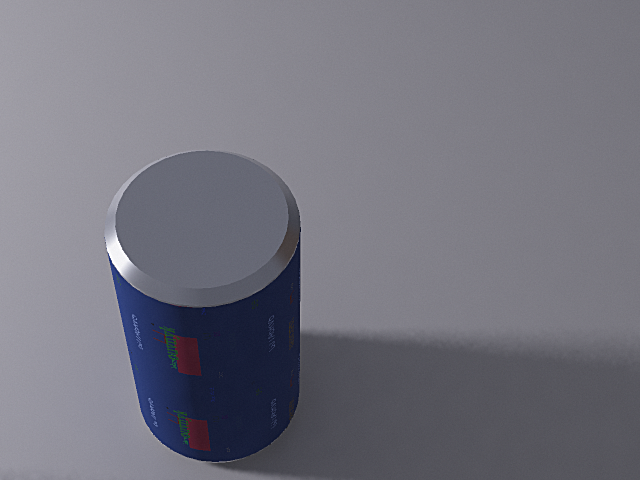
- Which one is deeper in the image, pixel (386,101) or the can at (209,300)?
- Seen from the camera, of the can at (209,300) and pixel (386,101) the further one is pixel (386,101).
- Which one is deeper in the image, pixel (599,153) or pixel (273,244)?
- Seen from the camera, of pixel (273,244) and pixel (599,153) the further one is pixel (599,153).
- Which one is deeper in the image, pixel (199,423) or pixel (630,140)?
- Seen from the camera, of pixel (630,140) and pixel (199,423) the further one is pixel (630,140).
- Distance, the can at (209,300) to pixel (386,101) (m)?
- The can at (209,300) and pixel (386,101) sit about 0.241 metres from each other.
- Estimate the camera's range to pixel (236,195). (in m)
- Relative to the camera, pixel (236,195) sits at a depth of 0.417 metres.
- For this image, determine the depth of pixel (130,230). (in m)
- As far as I can tell, pixel (130,230) is 0.408 metres from the camera.
